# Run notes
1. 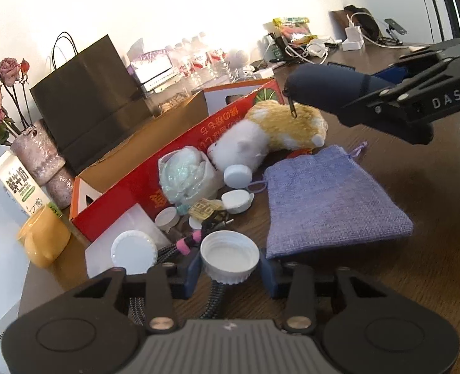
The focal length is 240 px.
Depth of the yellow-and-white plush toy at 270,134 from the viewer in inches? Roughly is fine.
10 inches
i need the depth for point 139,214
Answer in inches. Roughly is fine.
8 inches
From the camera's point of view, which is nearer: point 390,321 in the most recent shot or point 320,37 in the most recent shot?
point 390,321 in the most recent shot
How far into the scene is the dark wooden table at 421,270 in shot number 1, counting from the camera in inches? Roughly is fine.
4 inches
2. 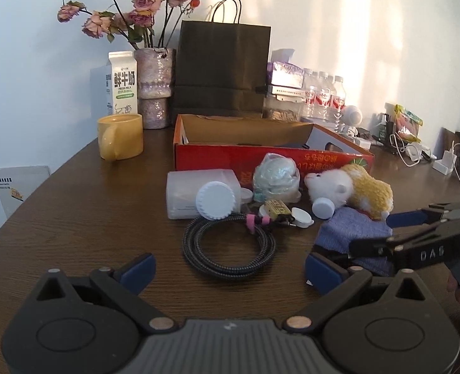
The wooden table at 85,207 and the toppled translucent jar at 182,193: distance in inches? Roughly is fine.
6 inches
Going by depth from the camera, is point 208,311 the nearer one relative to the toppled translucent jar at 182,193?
yes
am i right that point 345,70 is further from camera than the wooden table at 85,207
yes
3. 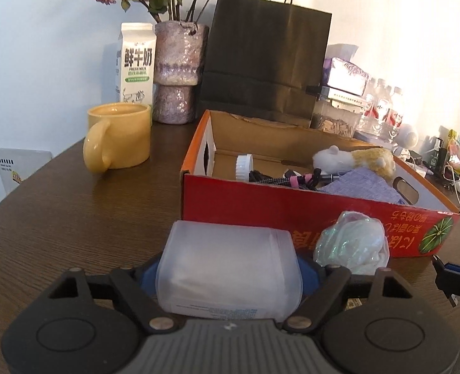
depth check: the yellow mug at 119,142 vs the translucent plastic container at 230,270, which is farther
the yellow mug
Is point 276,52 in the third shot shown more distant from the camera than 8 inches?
yes
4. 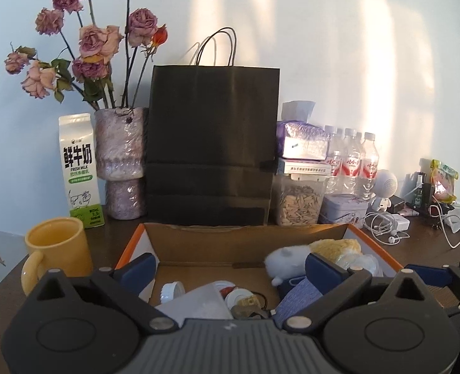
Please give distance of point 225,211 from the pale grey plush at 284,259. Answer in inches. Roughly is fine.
8 inches
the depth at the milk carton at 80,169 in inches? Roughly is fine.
15 inches
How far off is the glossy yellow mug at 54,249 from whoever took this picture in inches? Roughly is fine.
9 inches
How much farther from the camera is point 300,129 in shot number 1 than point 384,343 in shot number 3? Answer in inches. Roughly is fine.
8 inches
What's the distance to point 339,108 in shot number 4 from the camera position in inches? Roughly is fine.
22 inches
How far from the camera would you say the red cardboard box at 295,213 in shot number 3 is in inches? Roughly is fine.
7 inches
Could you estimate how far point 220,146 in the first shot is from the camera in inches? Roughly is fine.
10 inches
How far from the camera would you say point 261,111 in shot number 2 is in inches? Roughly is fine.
26 inches
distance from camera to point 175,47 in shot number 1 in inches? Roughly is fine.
25 inches
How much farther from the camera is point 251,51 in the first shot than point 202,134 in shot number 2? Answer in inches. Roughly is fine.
11 inches
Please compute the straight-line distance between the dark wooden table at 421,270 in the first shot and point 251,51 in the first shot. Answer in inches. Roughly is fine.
35 inches
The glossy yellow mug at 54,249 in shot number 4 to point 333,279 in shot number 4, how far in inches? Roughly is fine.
12 inches
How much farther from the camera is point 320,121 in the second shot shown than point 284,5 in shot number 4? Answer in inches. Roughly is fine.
8 inches
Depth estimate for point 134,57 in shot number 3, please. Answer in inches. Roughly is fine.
15 inches
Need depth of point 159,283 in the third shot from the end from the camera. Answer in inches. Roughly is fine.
7 inches
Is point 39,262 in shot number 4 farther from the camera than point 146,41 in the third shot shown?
no
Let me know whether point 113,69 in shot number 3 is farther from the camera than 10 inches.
yes
